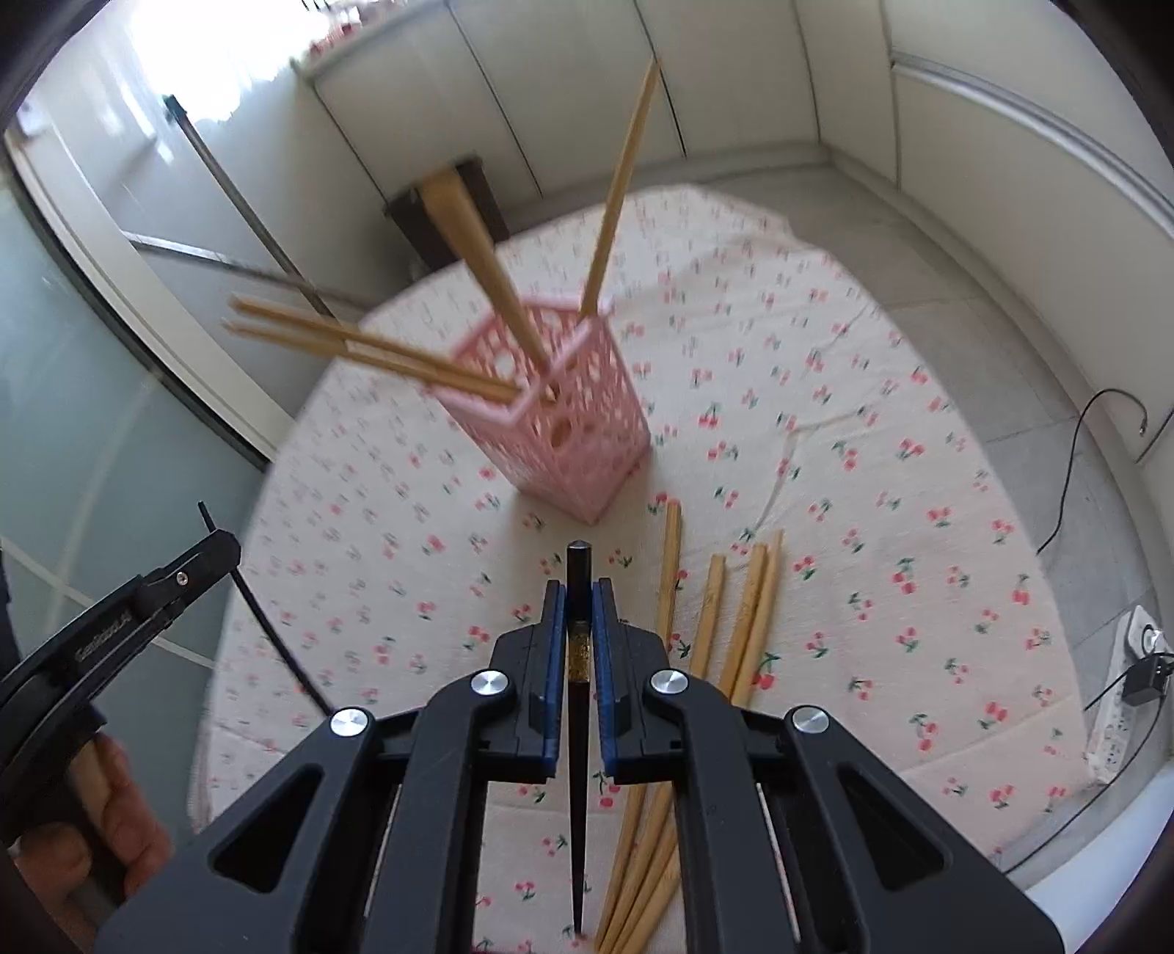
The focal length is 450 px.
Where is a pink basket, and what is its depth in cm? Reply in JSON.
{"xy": [569, 448], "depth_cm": 21.5}
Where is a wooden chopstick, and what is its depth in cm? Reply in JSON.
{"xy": [621, 177], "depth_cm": 15.2}
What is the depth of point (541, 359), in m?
0.176
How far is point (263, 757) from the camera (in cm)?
23.5
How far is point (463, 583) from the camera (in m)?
0.265
